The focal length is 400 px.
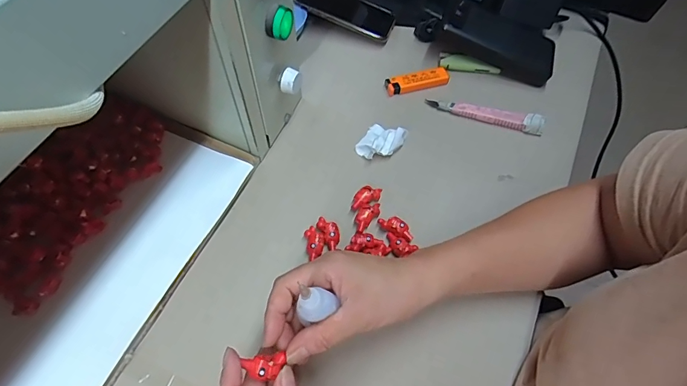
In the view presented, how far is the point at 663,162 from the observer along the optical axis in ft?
0.99

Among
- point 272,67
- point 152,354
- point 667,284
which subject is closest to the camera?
point 667,284

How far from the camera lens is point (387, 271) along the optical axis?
1.018 ft

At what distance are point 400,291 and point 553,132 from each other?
315 millimetres

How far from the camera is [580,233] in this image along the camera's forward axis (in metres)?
0.34

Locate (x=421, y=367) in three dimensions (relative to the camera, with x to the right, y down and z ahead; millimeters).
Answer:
(69, 155, 357)

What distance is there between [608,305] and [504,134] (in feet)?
0.88

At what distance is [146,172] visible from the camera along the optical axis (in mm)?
424

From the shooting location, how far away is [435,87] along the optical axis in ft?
1.70

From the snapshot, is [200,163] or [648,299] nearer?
[648,299]

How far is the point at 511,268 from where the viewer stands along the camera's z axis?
34.1 cm

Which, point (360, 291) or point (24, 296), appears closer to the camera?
point (360, 291)

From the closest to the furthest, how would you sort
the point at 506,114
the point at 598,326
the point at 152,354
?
the point at 598,326 < the point at 152,354 < the point at 506,114

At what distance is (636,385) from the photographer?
23.5 centimetres

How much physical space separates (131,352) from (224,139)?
23.0 cm

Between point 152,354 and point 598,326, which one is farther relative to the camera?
point 152,354

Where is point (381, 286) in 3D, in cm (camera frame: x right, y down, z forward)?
(2.8, 7.0, 29.8)

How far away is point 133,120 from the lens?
0.45m

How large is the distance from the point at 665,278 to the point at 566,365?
8.8 centimetres

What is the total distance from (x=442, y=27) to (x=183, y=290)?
0.43m

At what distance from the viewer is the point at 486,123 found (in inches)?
19.43

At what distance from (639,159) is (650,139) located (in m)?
0.02

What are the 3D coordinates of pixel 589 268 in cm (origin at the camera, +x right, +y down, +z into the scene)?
(21.8, 6.6, 35.5)
